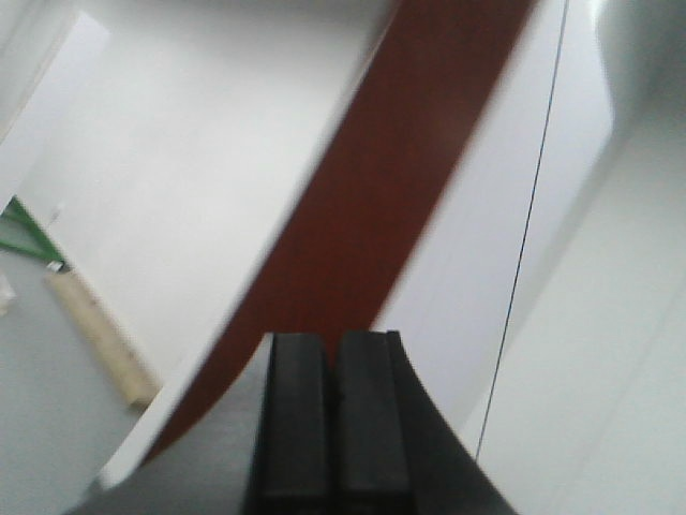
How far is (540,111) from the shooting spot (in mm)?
1436

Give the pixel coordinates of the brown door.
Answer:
[413, 173]

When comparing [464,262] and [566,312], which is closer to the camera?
[464,262]

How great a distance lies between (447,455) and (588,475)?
7.796ft

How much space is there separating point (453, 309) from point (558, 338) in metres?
0.91

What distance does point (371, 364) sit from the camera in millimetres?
98

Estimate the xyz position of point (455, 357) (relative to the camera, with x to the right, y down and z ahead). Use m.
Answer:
(0.349, 0.345, 1.501)

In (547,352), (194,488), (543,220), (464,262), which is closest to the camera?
(194,488)

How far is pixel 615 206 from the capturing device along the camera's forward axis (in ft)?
6.98

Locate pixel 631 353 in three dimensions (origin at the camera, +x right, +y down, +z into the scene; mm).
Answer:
(1076, 423, 1920)

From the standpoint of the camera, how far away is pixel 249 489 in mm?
69

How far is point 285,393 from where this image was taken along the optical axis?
92 millimetres

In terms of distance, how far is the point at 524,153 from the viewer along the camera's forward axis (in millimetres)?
1436

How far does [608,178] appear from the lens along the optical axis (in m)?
2.19

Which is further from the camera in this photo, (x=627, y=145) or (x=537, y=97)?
(x=627, y=145)

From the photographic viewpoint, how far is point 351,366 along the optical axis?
0.320 ft

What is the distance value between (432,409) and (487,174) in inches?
49.81

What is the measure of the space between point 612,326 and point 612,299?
0.337ft
